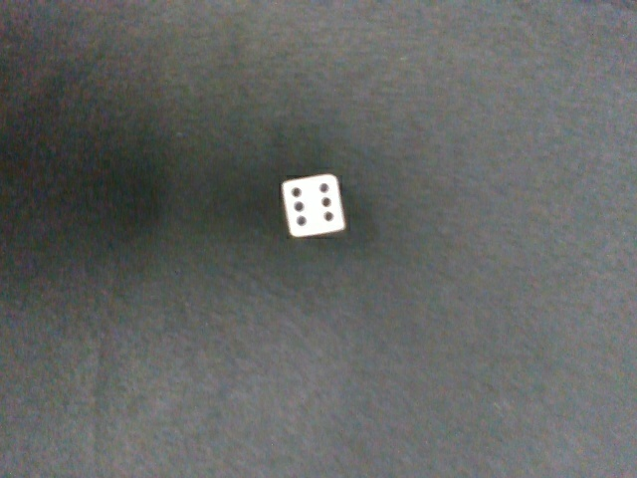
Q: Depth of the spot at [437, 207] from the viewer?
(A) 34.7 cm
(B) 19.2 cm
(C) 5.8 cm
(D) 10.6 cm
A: B
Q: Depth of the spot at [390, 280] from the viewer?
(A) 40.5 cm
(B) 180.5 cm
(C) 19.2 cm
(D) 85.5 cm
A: C
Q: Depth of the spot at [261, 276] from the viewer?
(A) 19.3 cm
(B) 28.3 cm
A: A
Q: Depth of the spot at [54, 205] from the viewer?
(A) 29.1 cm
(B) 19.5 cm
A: B
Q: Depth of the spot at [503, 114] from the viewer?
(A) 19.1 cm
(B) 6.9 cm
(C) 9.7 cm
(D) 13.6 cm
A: A
